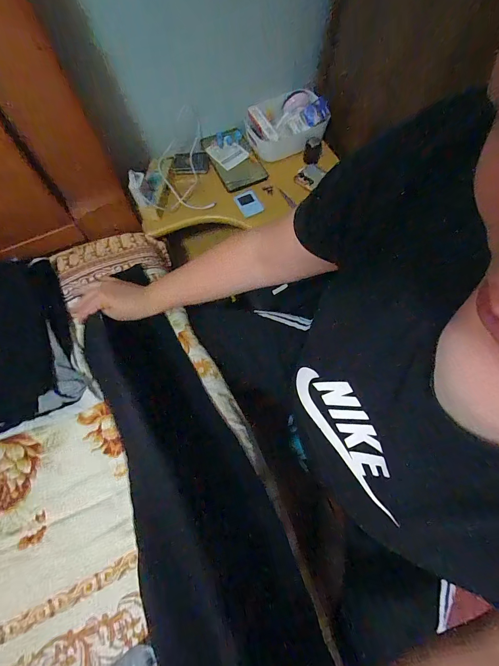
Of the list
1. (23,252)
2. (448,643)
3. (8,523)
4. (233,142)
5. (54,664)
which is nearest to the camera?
(448,643)

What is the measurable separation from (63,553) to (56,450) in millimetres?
164

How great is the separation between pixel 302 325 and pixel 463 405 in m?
0.409

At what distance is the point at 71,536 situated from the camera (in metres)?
0.522

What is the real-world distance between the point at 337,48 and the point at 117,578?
3.722ft

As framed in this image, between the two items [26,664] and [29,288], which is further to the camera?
[29,288]

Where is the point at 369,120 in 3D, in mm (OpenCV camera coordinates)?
(317, -560, 830)

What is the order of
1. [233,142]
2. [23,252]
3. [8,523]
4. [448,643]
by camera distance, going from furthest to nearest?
[233,142], [23,252], [8,523], [448,643]

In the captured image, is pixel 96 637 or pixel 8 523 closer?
pixel 96 637

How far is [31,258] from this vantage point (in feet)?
2.215

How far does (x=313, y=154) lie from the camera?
84.4 centimetres

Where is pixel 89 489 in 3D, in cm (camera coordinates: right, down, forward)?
(-27.9, 27.3, 54.7)

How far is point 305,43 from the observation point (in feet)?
2.516

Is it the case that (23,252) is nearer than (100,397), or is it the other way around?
(100,397)

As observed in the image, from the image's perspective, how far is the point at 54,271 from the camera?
683 millimetres

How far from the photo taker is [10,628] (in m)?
0.475

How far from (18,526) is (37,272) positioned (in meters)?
0.482

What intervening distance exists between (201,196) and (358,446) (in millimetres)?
716

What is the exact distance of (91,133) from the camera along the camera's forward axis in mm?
692

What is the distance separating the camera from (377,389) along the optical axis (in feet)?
0.898

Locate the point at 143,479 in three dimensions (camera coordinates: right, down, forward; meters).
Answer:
(-0.183, 0.253, 0.541)

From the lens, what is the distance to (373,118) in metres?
0.828

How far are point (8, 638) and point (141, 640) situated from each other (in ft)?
0.667
